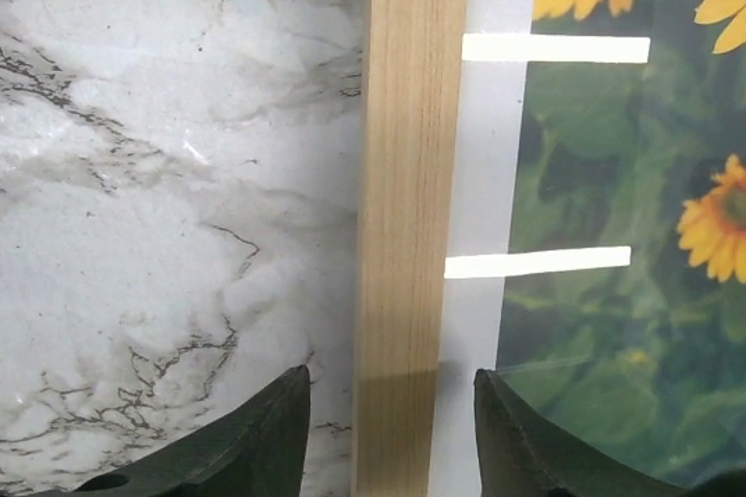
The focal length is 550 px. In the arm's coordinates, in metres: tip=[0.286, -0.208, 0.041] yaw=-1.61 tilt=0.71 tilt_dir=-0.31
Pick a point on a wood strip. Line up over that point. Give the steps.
Wood strip: at (416, 7)
Going straight down, the gripper lands at: (386, 372)
Error right in the picture ≈ 0.007 m
Error up in the picture ≈ 0.095 m
Picture right, in the arm's axes = (cos(yaw), sin(yaw)) = (cos(-1.61), sin(-1.61)) = (-0.039, -0.999)
Picture up, in the arm's axes = (-sin(yaw), cos(yaw)) = (0.999, -0.039)
Move = error right × picture right + error up × picture up = 0.007 × (-0.039, -0.999) + 0.095 × (0.999, -0.039) = (0.095, -0.011) m
New position = tip + move = (0.286, -0.208) + (0.095, -0.011) = (0.381, -0.219) m
Distance to move = √(0.095² + (-0.011)²) = 0.096 m
Lined up before the move (within 0.02 m)? 0.096 ≥ 0.02, so no
